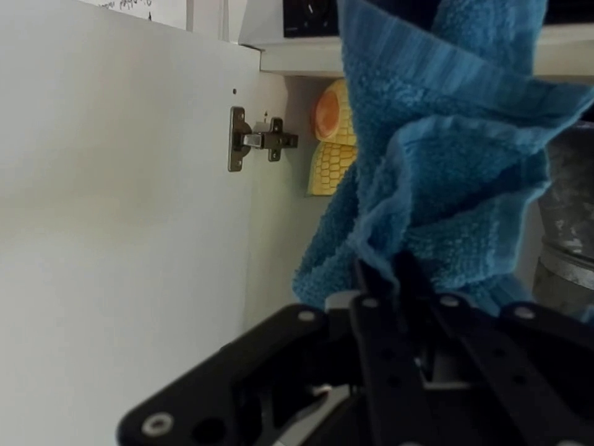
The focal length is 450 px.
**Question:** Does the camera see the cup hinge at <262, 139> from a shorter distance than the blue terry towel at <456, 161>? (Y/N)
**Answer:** N

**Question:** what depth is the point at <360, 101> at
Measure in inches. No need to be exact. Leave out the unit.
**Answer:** 6

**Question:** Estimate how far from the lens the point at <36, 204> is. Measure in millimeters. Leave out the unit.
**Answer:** 317

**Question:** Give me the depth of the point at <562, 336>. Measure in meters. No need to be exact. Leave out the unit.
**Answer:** 0.11

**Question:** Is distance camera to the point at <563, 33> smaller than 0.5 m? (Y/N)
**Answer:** Y

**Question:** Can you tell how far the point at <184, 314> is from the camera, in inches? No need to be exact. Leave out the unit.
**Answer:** 18

